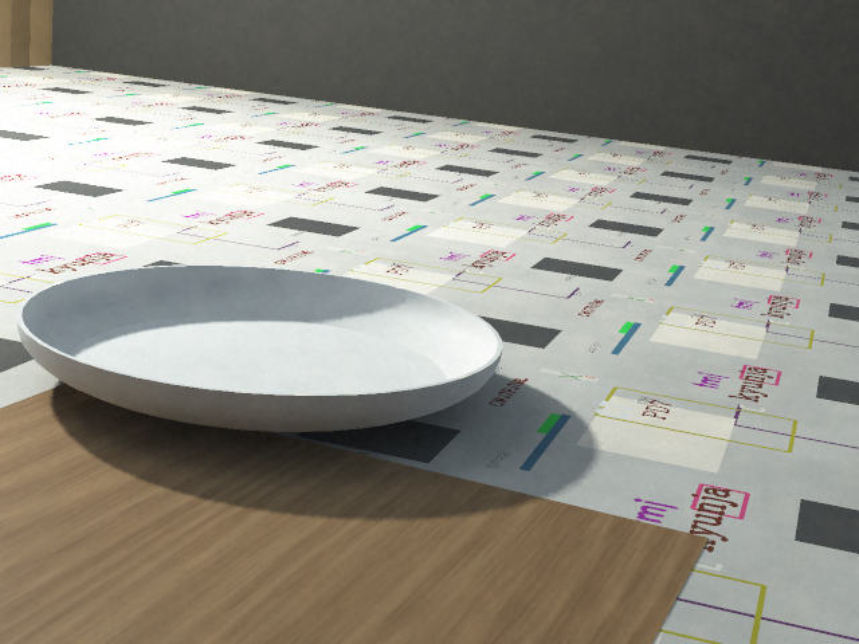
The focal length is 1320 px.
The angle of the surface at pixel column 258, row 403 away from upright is 9 deg.
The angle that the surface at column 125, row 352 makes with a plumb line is 90 deg.
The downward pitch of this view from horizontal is 15 deg.
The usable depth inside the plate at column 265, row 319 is 0.8 inches.
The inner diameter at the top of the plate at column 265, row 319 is 7.8 inches.
